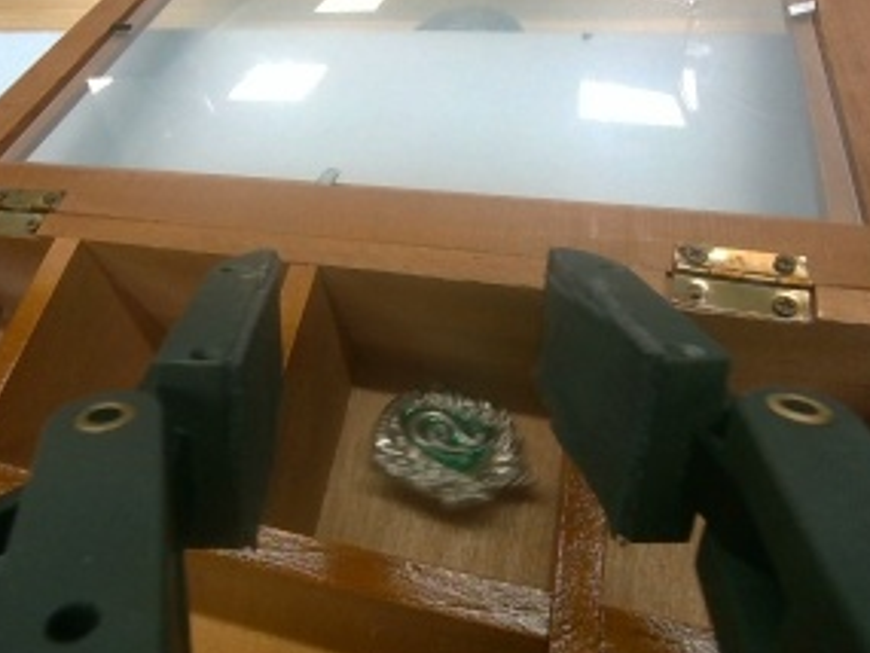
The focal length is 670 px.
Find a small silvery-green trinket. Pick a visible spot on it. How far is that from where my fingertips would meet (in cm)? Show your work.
Where the fingertips would meet: at (417, 346), depth ≈ 11.2 cm
Small silvery-green trinket: at (444, 437), depth ≈ 16.1 cm
Ahead = object depth − fingertip depth = 16.1 − 11.2 = 4.9 cm
Right of the fingertips ≈ 1.0 cm
Down from the fingertips ≈ 2.5 cm
Total distance = √(ahead² + right² + down²) = √(4.9² + 1.0² + 2.5²) = 5.6 cm
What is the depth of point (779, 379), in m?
0.14
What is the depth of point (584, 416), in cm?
9.0
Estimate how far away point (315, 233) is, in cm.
15.3
